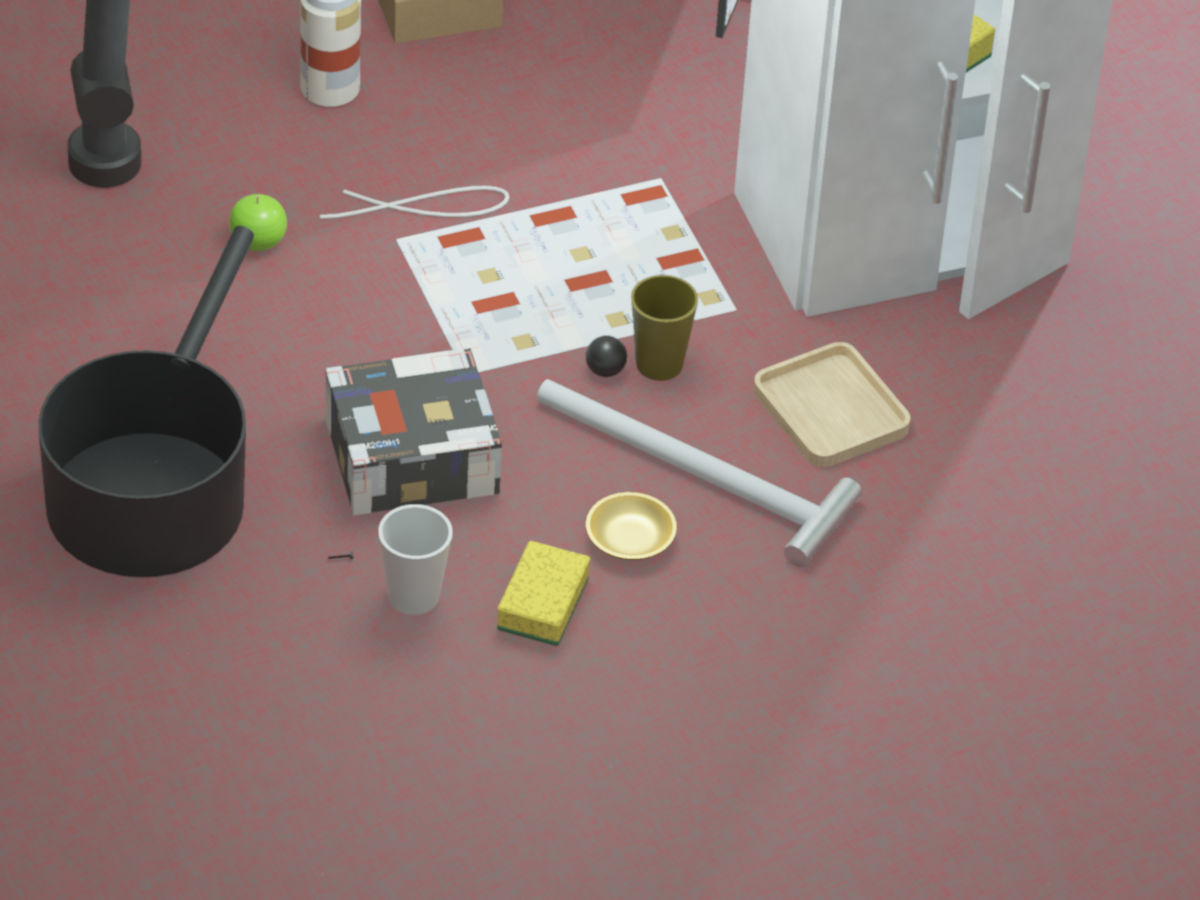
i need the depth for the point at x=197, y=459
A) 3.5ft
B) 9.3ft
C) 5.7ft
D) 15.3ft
D) 15.3ft

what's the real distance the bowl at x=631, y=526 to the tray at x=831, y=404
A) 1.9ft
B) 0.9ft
B) 0.9ft

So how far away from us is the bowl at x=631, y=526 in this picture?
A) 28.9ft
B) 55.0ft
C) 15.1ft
C) 15.1ft

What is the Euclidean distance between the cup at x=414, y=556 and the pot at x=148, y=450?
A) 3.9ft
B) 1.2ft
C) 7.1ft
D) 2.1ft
B) 1.2ft

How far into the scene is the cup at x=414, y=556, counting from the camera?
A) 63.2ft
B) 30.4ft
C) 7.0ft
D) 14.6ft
D) 14.6ft

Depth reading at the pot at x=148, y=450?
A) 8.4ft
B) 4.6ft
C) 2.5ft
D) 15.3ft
D) 15.3ft

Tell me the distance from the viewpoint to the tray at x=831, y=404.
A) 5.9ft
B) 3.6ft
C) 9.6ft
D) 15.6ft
D) 15.6ft

